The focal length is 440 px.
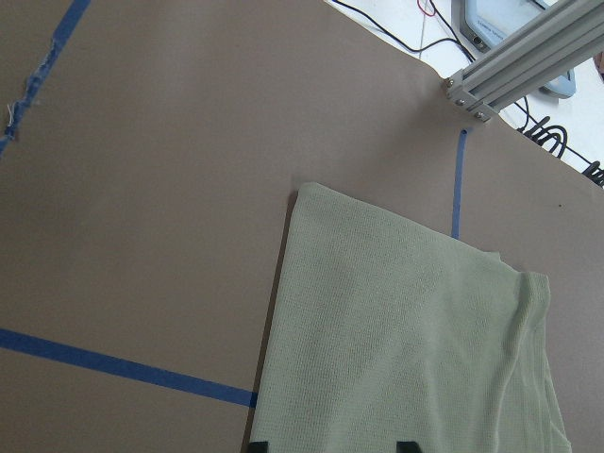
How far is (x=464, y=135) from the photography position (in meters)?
0.523

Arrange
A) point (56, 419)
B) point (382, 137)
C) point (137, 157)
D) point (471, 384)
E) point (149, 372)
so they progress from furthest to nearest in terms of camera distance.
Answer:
point (382, 137) → point (471, 384) → point (137, 157) → point (149, 372) → point (56, 419)

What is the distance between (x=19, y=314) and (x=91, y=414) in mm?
73

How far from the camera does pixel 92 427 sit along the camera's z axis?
26.0 centimetres

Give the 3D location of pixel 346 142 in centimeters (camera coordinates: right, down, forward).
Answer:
(4.3, -8.4, 42.7)

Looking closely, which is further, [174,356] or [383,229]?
[383,229]

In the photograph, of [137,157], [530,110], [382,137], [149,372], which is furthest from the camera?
[530,110]

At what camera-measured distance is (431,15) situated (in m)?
0.752

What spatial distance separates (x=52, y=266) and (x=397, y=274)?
0.921 feet

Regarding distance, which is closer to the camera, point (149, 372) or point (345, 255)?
point (149, 372)

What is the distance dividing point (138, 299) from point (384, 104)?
320 mm

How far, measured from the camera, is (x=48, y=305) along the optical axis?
26.7cm

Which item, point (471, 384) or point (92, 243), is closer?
point (92, 243)

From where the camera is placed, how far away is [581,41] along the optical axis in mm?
414

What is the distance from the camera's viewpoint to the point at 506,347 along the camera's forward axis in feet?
1.485

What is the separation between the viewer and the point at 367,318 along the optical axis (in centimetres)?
37.8

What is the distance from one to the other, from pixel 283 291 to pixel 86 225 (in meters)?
0.149

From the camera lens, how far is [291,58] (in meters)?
0.423

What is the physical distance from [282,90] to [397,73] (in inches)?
6.32

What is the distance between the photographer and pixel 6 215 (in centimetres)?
27.0

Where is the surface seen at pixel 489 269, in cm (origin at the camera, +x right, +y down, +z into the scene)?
(20.2, 4.4, 47.4)

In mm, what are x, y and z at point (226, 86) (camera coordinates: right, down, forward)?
(-66, -123, 377)

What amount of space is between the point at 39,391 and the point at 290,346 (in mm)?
165
